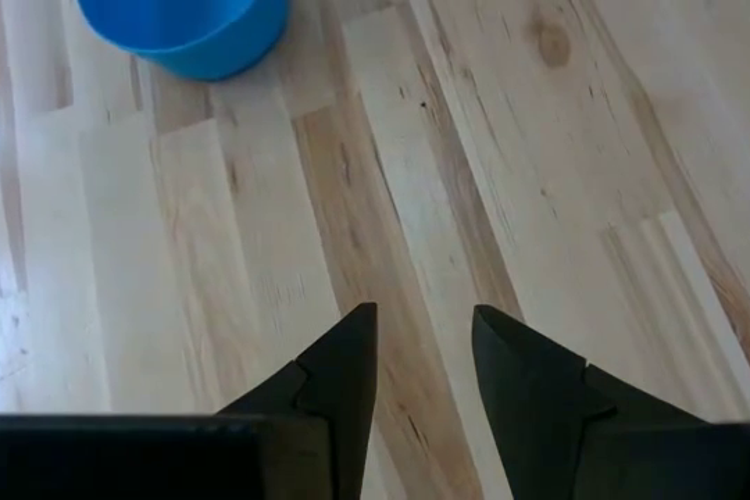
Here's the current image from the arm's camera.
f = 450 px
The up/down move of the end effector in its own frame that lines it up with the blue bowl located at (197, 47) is 8 cm up.
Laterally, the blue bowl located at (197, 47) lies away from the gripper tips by 11 cm to the left.
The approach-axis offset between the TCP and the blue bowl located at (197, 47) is 16 cm.
